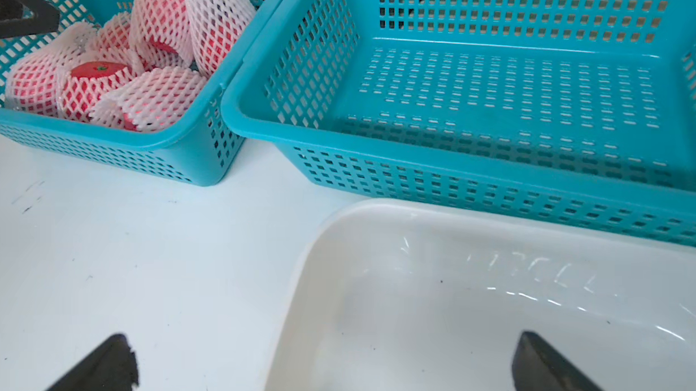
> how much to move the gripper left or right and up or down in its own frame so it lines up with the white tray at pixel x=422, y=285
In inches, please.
The gripper should go 2.8 inches to the right and 4.3 inches down.
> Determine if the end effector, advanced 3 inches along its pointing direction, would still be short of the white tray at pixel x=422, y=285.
yes
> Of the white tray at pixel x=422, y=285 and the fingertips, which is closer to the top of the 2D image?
The white tray at pixel x=422, y=285 is closer to the top edge than the fingertips.
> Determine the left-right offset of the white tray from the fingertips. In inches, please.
About 2.8 inches to the right, I think.
